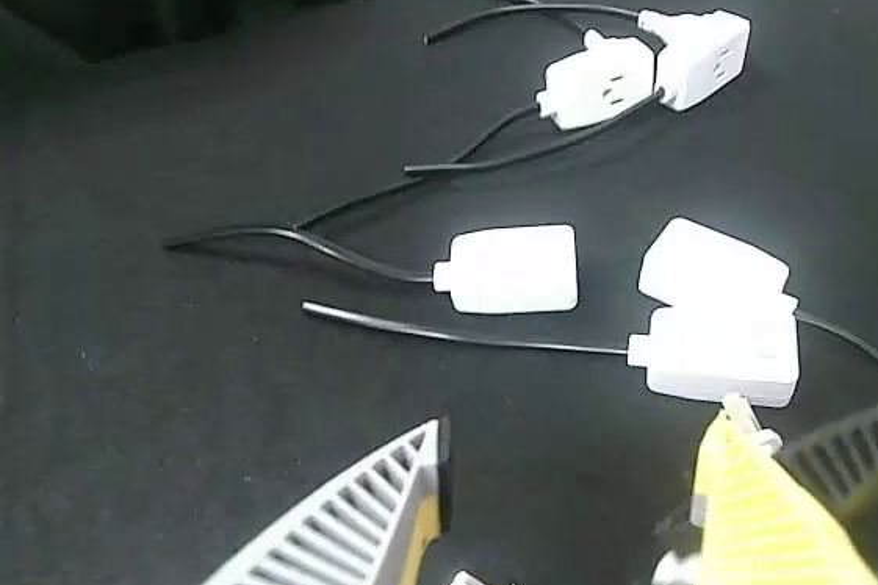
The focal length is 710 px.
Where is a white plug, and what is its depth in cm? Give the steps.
Position in the image: (592, 85)
Endpoints: (552, 120), (642, 42)
Size in pixels = √((642 − 552)² + (120 − 42)²) = 119 px
Physical size ≈ 5.5 cm
Distance = focal length × physical size / size in pixels = 710 × 5.5 / 119 = 32.8 cm
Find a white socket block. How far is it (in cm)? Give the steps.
Position in the image: (512, 269)
Endpoints: (433, 274), (577, 267)
Size in pixels = √((577 − 433)² + (274 − 267)²) = 144 px
Physical size ≈ 5.5 cm
Distance = focal length × physical size / size in pixels = 710 × 5.5 / 144 = 27.1 cm
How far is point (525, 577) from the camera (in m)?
0.220
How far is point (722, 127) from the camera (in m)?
0.331
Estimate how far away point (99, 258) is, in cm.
30.1
